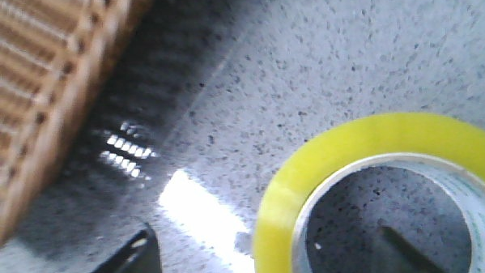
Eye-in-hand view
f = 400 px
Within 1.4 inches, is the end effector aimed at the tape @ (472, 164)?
No
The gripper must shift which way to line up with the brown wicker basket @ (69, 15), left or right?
Left
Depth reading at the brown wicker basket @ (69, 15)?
8.0 inches
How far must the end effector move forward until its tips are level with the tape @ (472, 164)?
1.3 inches
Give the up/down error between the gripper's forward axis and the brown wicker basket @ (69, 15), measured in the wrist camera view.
Up by 2.5 inches
